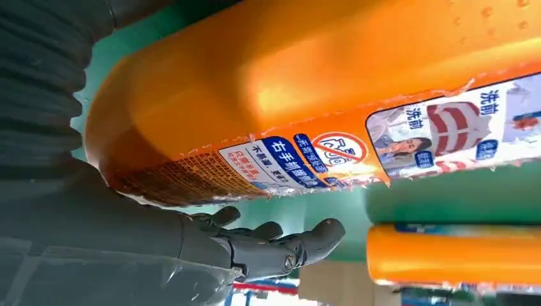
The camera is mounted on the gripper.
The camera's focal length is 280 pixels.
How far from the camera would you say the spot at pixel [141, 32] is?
The depth is 132 millimetres.
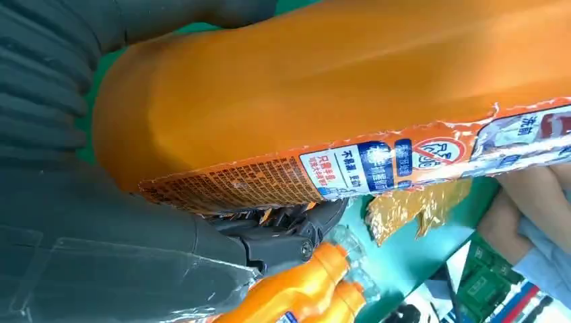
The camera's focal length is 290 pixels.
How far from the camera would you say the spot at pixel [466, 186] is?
The depth is 571 millimetres.
